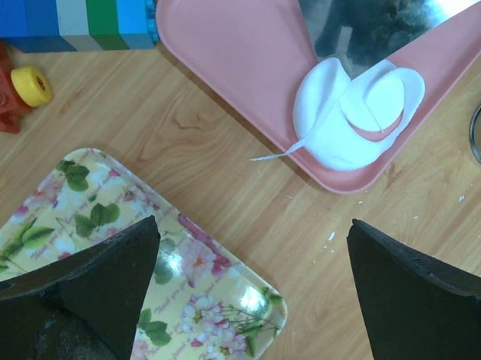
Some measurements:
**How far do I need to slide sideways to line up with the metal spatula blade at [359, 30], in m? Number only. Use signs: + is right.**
0.078

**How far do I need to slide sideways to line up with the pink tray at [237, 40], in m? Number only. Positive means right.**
-0.014

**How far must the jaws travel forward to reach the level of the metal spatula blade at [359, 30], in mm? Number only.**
165

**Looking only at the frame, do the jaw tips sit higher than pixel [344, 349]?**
yes

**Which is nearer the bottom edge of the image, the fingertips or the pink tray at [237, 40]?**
the fingertips

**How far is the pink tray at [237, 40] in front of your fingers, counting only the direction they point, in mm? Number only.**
177

